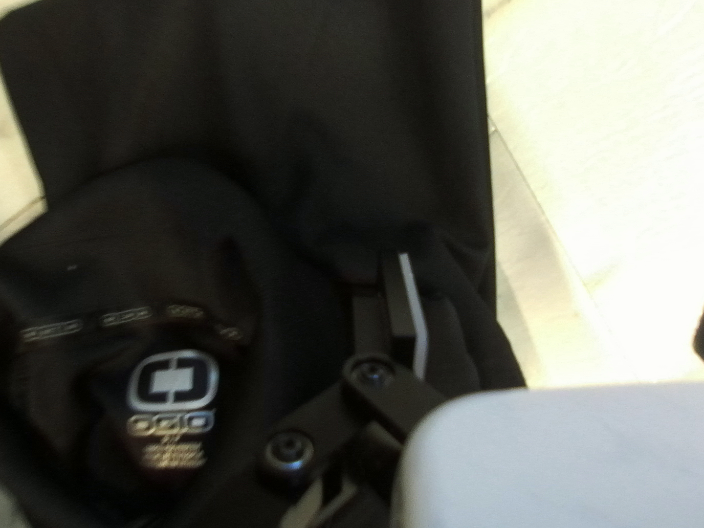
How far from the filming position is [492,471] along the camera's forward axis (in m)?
0.07

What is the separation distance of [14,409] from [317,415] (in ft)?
0.61

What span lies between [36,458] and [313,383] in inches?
5.02

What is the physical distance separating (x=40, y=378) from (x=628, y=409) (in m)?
0.22

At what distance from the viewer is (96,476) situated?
8.64 inches

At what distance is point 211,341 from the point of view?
0.706 ft

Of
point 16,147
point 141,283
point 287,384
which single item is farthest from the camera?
point 16,147

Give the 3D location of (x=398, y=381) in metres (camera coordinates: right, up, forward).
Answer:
(0.009, -0.022, 0.100)

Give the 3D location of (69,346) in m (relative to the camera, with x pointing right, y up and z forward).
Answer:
(-0.115, -0.034, 0.211)

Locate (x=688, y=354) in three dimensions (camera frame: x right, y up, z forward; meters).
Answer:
(0.131, -0.035, 0.209)

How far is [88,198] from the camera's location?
213 millimetres

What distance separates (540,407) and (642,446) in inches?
0.51

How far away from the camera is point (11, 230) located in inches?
10.75

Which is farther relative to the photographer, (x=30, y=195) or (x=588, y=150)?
(x=30, y=195)

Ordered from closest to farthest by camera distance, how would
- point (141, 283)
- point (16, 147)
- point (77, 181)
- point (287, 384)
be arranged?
point (287, 384)
point (141, 283)
point (77, 181)
point (16, 147)

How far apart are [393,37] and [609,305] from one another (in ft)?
0.45

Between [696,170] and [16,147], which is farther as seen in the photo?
[16,147]

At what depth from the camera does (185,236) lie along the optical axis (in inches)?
8.14

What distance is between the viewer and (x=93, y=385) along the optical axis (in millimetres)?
216

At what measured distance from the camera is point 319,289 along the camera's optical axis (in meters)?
0.20

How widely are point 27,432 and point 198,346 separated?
0.274 ft

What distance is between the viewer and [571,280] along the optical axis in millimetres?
216
